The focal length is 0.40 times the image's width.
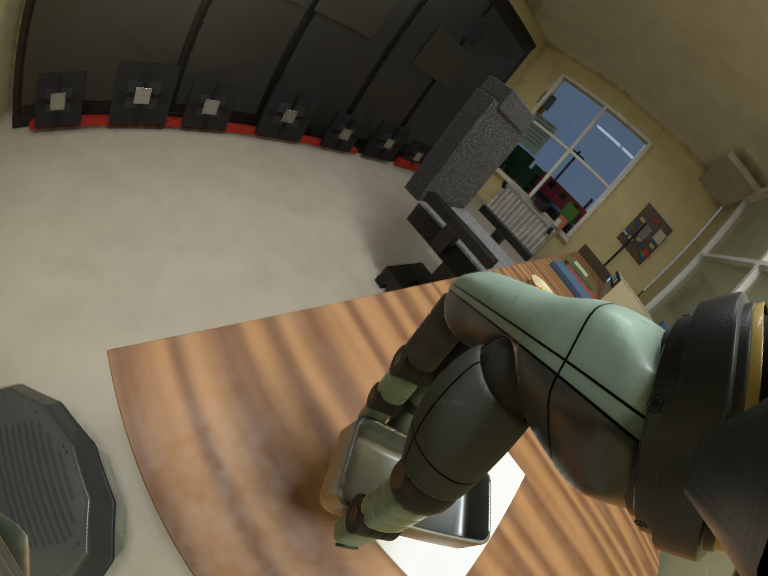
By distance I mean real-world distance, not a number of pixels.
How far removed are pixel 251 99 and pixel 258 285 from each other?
1.779m

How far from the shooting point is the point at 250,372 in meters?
0.297

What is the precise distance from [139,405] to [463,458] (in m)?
0.281

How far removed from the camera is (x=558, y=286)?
124.8cm

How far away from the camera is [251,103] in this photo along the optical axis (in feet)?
6.819

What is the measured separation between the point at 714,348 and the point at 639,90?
17.092 feet

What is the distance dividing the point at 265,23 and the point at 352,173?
160.9 centimetres

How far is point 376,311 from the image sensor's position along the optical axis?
473mm

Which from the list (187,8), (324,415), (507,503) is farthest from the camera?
(187,8)

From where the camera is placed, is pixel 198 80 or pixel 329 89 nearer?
pixel 198 80

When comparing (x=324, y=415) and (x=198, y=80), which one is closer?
(x=324, y=415)

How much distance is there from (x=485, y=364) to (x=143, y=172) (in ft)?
6.649

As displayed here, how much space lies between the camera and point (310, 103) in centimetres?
227.3

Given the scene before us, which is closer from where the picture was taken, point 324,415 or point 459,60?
point 324,415

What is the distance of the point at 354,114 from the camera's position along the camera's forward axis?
9.173 ft

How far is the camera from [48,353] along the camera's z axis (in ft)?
1.883

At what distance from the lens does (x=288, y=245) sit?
64.27 inches

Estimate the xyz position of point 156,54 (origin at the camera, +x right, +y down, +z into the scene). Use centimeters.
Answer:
(-155.9, -160.0, 125.0)

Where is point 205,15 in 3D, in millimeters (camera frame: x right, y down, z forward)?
(-1222, -1866, 1250)

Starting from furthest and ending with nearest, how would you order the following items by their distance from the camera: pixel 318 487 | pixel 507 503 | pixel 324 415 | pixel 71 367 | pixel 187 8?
pixel 187 8 > pixel 71 367 > pixel 507 503 > pixel 324 415 > pixel 318 487

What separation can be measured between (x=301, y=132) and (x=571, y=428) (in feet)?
9.622

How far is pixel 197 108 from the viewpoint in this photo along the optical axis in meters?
1.704

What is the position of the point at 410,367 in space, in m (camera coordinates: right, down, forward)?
(0.015, 0.044, 0.166)
